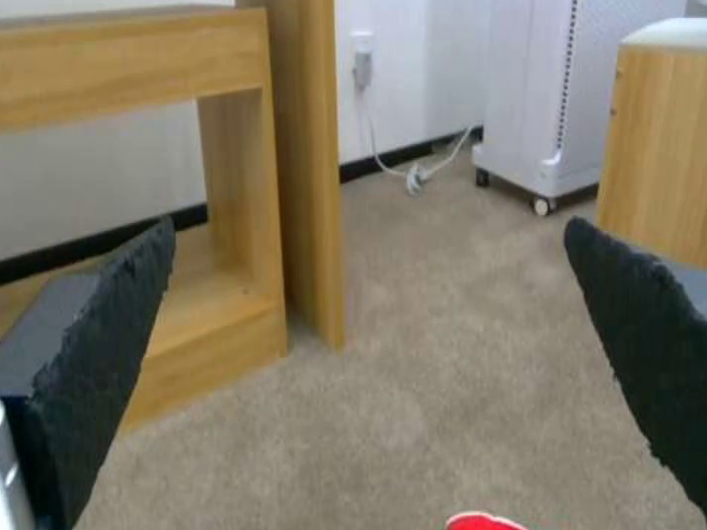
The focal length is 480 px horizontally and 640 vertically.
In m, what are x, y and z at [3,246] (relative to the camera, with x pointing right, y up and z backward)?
(-0.874, 0.035, -1.153)

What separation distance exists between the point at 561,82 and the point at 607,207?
0.993ft

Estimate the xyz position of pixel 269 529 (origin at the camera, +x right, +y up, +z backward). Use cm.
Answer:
(-11.5, -26.9, -65.6)

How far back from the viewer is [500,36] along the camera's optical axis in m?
1.40

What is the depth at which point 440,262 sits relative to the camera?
4.004 feet

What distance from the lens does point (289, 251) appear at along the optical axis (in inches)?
39.89

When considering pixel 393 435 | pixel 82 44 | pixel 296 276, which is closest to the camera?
pixel 82 44

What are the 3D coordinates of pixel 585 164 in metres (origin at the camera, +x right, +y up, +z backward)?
(0.679, 0.223, -1.417)

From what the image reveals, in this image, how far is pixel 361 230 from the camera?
4.464 ft

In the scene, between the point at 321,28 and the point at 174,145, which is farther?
the point at 174,145

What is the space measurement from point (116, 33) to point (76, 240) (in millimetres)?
774

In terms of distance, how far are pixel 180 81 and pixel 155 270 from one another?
649mm

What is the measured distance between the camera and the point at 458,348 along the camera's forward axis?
956mm

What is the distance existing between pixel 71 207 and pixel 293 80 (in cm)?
74.4

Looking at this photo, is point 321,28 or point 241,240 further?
point 241,240

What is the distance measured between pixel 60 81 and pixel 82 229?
73.7 centimetres

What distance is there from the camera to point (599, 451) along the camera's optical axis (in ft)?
2.50

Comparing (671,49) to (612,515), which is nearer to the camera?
(612,515)

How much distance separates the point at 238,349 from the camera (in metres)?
0.87

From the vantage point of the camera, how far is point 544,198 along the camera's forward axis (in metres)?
1.41

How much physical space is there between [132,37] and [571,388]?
2.731ft

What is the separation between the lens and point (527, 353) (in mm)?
947

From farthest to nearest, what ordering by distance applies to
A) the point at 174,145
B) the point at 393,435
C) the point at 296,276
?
the point at 174,145 > the point at 296,276 > the point at 393,435
